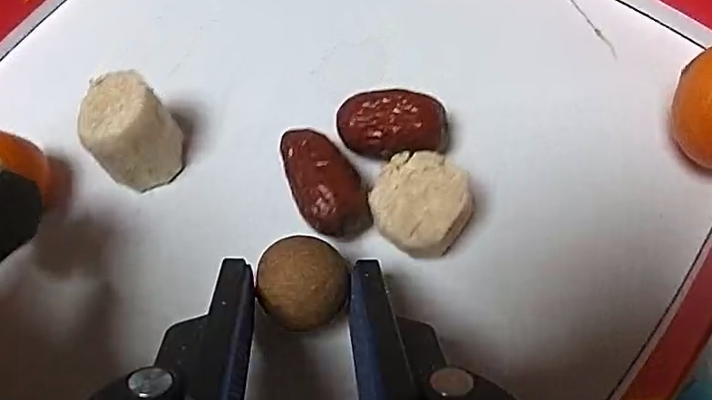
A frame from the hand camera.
[request] Suppose the date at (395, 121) is centered in the frame; which way should the camera turn to center the pale cut chunk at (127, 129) instead, right or left? Return JSON.
[reply] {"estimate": "left"}
[request] Suppose a robot must pull the pale cut chunk, not push it, so it lines up with the image centre. Which side of the pale cut chunk should the gripper hold, right or left? Return JSON.
[reply] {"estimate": "right"}
